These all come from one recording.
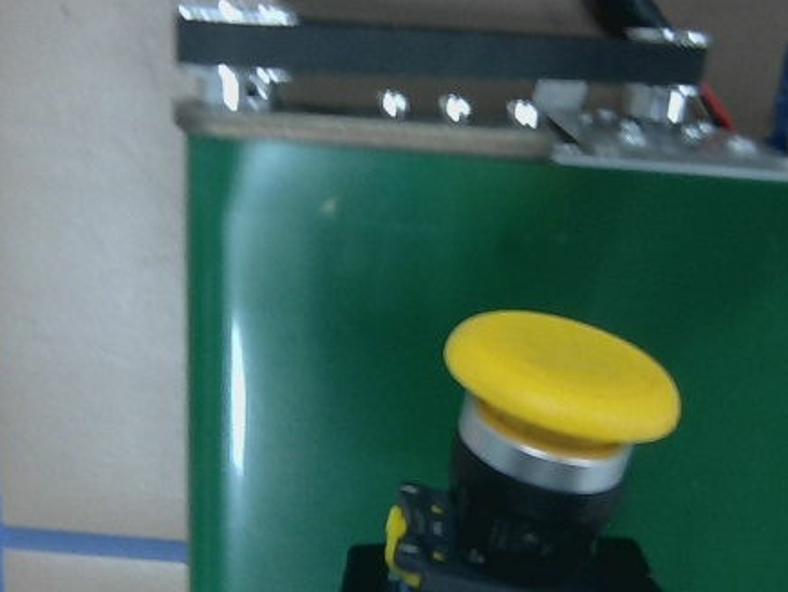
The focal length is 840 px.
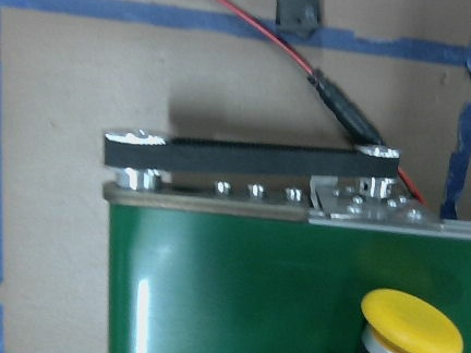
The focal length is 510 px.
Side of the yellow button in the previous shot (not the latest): right.
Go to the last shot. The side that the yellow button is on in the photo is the right.
